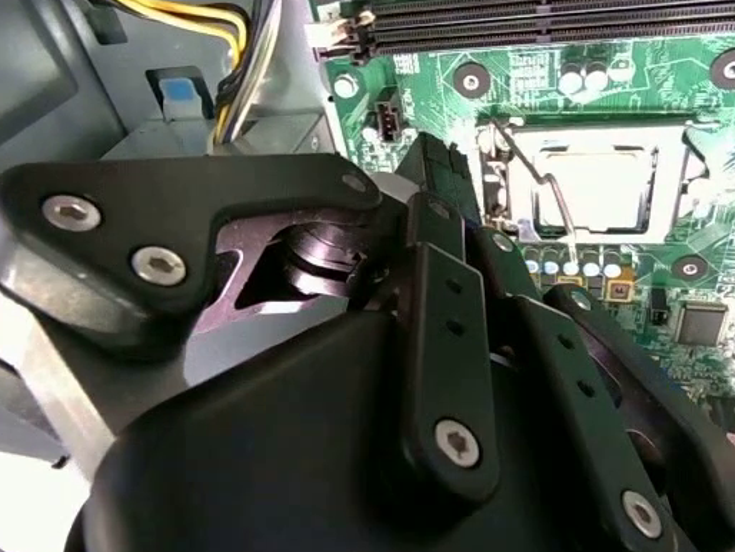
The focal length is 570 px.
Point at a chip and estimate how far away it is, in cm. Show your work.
Pixel: (701, 325)
Edges: (680, 320), (723, 328)
Apparent size = sqrt((723 - 680)**2 + (328 - 320)**2) = 44 px
True size ~ 1.7 cm
Distance = focal length * true size / apparent size = 570 * 1.7 / 44 = 22.0 cm
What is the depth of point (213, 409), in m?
0.064
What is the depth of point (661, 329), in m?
0.232
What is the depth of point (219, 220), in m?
0.089
